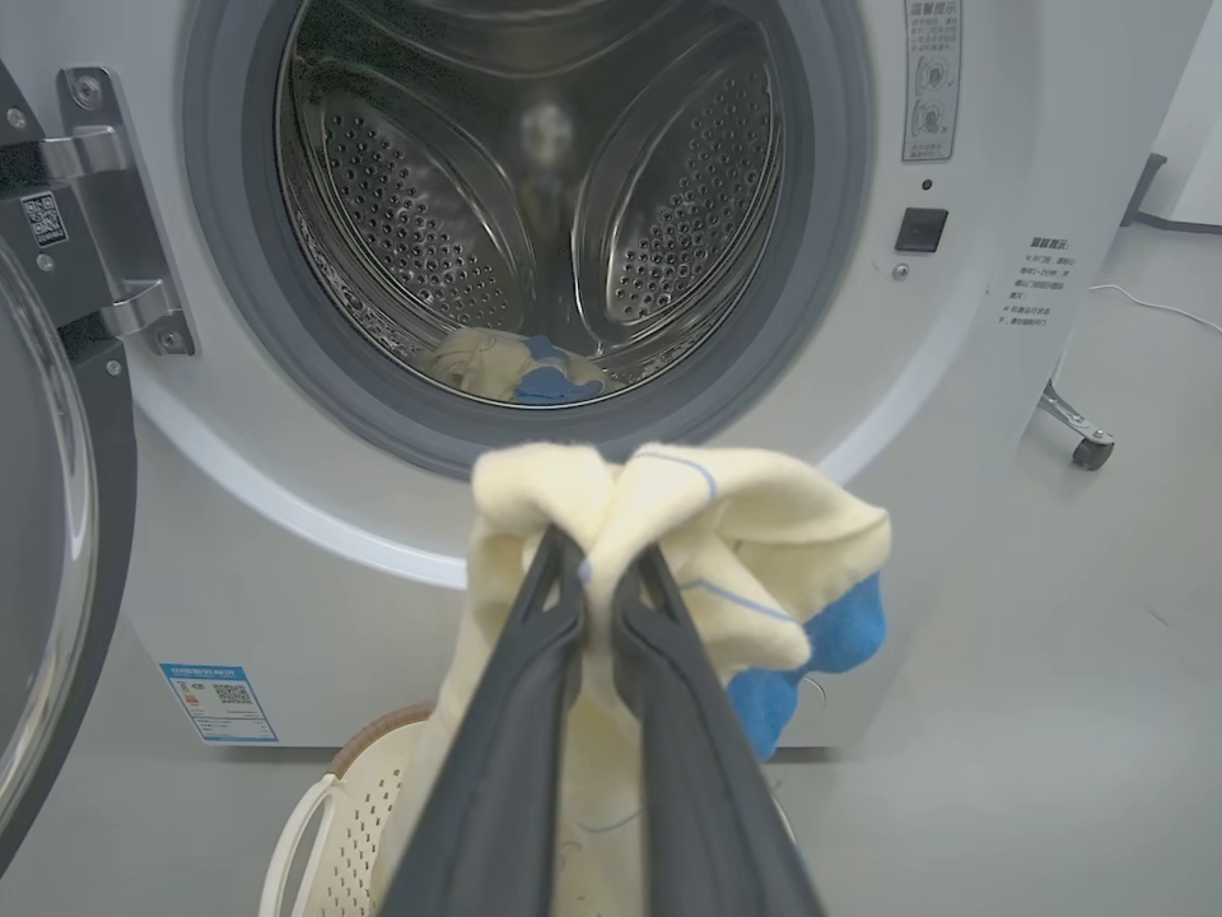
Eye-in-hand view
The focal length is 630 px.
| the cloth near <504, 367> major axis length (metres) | 0.119 |
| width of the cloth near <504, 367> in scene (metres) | 0.045 |
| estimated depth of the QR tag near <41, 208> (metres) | 0.251 |
